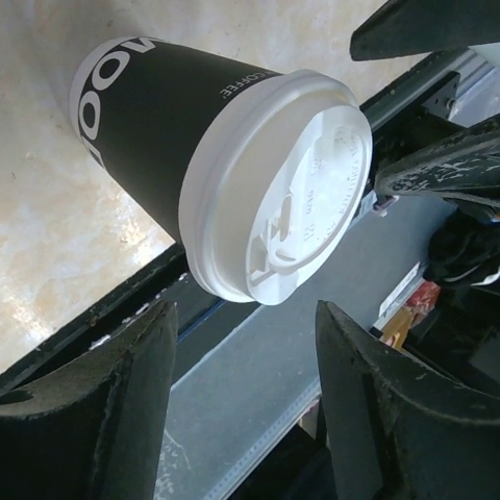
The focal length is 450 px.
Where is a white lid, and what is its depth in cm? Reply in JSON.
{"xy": [278, 167], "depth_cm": 13.1}
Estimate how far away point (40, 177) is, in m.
0.214
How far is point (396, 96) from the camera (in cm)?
43.7
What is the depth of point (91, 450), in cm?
6.5
